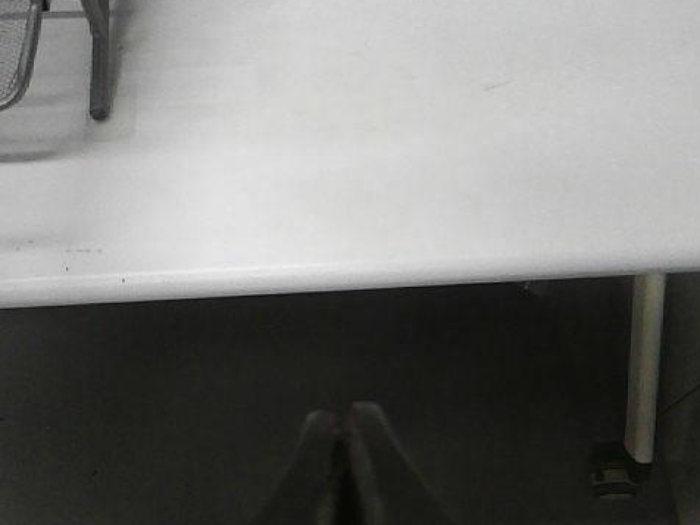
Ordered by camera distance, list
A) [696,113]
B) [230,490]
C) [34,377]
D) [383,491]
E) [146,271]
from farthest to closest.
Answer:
[34,377] → [230,490] → [696,113] → [146,271] → [383,491]

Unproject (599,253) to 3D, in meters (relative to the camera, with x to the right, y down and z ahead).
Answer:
(0.138, -0.005, 0.404)

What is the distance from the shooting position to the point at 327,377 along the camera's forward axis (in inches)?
45.72

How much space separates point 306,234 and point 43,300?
0.150 m

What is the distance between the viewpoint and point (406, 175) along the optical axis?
426 millimetres

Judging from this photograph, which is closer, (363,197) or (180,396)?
(363,197)

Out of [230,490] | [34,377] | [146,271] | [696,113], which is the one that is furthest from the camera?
[34,377]

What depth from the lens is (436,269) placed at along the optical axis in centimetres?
40.1

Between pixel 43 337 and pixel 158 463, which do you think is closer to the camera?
pixel 158 463

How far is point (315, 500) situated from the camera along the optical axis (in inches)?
3.29

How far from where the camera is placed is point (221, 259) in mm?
403

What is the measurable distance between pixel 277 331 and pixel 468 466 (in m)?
0.370

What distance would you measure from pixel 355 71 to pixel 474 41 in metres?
0.080

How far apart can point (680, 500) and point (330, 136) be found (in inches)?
31.84

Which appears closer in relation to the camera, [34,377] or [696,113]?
[696,113]

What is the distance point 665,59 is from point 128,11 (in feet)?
1.145

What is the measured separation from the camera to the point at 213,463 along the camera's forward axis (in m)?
1.112

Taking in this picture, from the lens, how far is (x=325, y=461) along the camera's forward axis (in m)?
0.093

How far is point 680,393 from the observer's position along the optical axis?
0.915 m

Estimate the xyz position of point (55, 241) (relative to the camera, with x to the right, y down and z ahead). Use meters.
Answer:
(-0.166, -0.012, 0.408)

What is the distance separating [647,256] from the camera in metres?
0.404

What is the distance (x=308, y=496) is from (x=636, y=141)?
40.4 centimetres

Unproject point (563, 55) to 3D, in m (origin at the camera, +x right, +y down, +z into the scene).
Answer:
(0.136, -0.132, 0.466)
